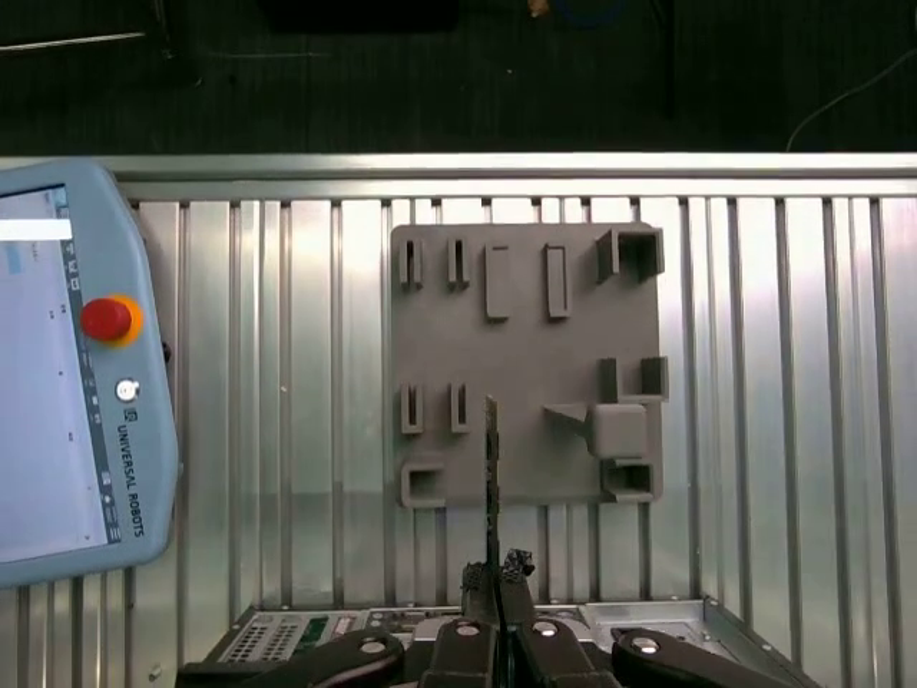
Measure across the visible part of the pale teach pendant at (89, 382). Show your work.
Real span ~ 29.2 cm
Opposite edges: (89, 161), (89, 572)
Span in pixels = 572 - 161 = 411 px
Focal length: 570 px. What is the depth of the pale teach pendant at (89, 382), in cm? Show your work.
Distance from the camera = focal length * real span / span in pixels = 570 * 29.2 / 411 = 40.5 cm
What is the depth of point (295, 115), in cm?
125.2
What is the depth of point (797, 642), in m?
0.439
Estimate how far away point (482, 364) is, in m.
0.437
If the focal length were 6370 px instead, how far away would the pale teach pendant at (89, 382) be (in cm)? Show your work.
Distance from the camera = focal length * real span / span in pixels = 6370 * 29.2 / 411 = 452.6 cm
